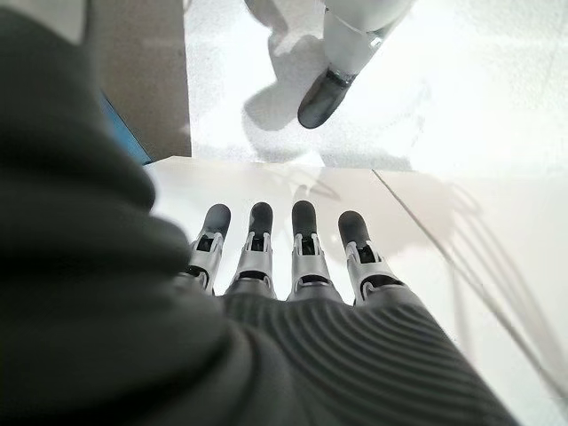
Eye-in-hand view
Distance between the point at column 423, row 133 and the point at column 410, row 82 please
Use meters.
0.105m

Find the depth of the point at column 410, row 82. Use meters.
0.520m

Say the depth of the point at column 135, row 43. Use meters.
0.581m

